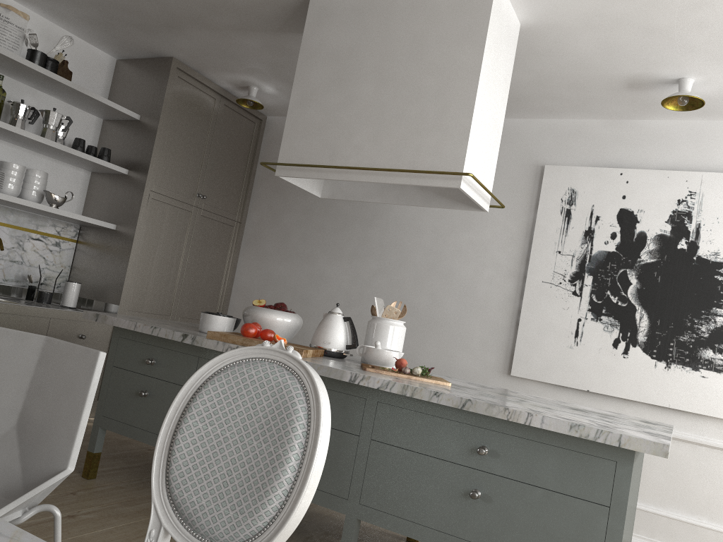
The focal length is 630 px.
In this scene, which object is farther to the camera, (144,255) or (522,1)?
(144,255)

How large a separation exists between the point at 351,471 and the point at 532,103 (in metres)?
2.56

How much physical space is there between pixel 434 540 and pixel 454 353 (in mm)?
2056

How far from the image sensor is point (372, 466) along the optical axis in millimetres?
2147

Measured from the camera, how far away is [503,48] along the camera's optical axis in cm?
271

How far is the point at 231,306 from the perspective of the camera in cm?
487

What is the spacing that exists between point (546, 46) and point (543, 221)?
114 centimetres

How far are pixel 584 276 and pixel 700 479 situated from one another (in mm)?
1223

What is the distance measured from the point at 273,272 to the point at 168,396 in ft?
7.24

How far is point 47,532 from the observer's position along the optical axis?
83.7 inches

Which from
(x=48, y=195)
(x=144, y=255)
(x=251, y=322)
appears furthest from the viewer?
(x=144, y=255)

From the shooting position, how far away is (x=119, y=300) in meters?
3.96

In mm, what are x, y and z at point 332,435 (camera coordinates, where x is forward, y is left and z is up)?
(2234, 102, -588)

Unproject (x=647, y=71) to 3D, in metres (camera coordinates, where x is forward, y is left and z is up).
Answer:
(3.11, -1.42, 0.99)

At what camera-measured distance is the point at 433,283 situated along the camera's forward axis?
414 cm

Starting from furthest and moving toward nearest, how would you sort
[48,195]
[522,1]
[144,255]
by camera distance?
[144,255] > [48,195] > [522,1]

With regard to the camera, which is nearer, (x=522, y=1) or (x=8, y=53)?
(x=522, y=1)

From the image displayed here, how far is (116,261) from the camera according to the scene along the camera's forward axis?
403 centimetres

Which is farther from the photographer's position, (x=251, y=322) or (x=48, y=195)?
(x=48, y=195)

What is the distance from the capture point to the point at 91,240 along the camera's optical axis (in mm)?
4167

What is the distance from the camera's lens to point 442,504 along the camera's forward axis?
2018 millimetres

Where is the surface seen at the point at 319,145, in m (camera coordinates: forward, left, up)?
(2.79, 0.19, 0.56)

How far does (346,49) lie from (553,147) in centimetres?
171
